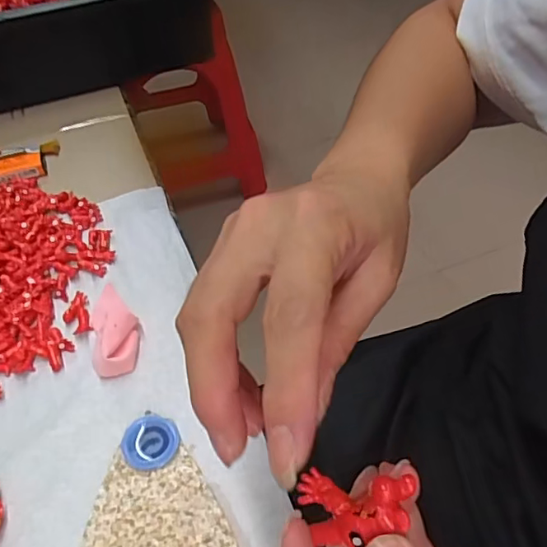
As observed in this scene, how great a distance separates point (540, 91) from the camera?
290 millimetres

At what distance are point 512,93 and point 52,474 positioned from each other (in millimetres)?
333

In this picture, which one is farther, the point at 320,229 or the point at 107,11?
the point at 107,11

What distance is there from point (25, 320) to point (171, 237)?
0.377 feet

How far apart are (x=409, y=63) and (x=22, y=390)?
301 mm

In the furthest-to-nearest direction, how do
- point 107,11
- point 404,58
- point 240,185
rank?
point 240,185 > point 107,11 > point 404,58

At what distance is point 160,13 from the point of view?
0.484 m

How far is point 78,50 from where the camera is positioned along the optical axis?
49.1 cm

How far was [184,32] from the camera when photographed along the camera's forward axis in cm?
51.6

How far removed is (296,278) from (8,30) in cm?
43.4

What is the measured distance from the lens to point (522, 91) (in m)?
0.299

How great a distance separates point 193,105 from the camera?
163.5 cm

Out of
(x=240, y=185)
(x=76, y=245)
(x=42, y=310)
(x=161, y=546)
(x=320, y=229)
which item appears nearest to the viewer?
(x=320, y=229)

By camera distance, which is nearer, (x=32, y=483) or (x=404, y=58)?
(x=32, y=483)

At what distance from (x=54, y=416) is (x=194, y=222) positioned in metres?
1.263

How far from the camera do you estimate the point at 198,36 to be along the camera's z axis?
53.2cm

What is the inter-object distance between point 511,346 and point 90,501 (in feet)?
0.784

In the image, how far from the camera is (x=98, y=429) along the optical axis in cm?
29.9

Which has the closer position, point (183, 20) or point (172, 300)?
point (172, 300)

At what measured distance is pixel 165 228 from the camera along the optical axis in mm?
400

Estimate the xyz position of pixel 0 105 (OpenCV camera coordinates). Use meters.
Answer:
(-0.260, -0.161, 0.506)

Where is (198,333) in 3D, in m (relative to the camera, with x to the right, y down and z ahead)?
(-0.022, 0.017, 0.155)

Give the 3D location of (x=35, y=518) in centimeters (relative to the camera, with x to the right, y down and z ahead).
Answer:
(-12.2, 12.5, 27.2)
